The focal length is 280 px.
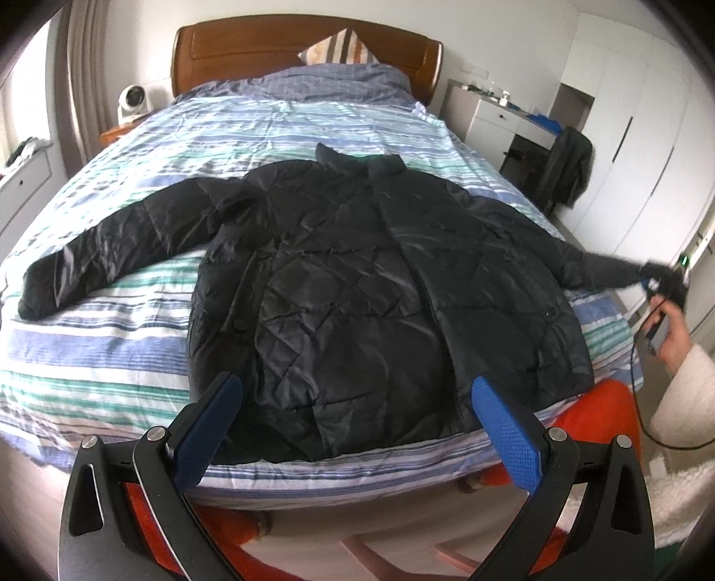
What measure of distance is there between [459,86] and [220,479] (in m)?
2.507

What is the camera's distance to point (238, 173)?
519mm

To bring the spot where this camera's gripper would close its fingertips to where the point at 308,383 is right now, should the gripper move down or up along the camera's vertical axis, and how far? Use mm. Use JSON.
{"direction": "down", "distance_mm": 35}

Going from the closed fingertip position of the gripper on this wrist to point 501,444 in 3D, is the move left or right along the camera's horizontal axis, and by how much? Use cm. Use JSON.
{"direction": "right", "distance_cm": 5.1}

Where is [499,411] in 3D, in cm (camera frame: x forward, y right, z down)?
(8.3, 5.1, 4.1)

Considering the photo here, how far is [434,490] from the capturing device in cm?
63.0

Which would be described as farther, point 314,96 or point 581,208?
point 581,208

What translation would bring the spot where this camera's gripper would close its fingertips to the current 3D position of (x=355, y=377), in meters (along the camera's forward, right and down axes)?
(0.088, 0.000, 0.031)

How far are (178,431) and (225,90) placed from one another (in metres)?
1.846

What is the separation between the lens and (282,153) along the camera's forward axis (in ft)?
2.003

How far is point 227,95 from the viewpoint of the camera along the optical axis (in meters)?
1.144

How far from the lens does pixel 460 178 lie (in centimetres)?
69.2

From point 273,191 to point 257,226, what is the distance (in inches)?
4.47

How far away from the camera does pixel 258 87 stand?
3.942 feet

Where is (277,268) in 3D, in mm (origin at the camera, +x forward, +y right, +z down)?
(316, -91, -33)

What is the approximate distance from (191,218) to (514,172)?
2.742 metres

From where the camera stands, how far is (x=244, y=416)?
0.187 meters

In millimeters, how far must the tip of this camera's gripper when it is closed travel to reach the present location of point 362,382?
93

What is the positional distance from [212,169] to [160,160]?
0.664 ft

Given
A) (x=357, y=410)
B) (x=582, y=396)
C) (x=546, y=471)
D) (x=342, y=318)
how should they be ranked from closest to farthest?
(x=546, y=471)
(x=357, y=410)
(x=342, y=318)
(x=582, y=396)

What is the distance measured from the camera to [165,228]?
1.100 feet

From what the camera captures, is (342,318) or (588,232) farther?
(588,232)

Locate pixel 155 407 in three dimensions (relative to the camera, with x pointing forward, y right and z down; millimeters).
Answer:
(197, -189, 106)

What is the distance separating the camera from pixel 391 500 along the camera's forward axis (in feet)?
1.981

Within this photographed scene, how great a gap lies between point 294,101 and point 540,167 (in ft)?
6.216

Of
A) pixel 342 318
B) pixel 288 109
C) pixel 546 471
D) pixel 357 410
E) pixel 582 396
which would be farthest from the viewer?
pixel 288 109

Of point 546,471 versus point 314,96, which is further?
point 314,96
